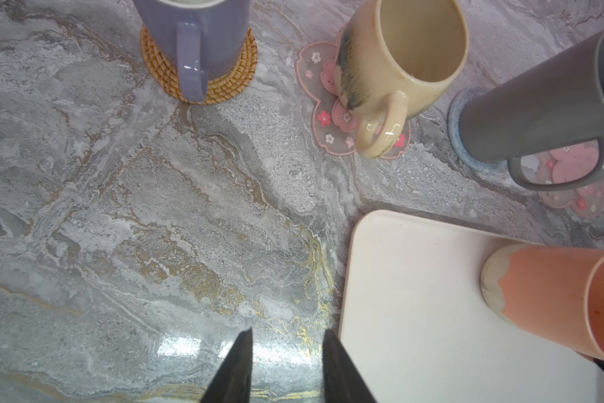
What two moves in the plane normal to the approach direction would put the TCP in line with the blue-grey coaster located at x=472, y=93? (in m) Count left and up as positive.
(-0.237, 0.074)
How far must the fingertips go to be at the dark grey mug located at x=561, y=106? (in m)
0.291
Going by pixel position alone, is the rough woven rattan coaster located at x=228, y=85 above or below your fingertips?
above
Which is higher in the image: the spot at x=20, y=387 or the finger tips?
the finger tips
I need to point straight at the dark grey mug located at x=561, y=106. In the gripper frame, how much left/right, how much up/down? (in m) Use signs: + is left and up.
(-0.237, 0.069)
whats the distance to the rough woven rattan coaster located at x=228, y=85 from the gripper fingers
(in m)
0.224
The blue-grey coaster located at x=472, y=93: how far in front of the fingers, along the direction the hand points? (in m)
0.264
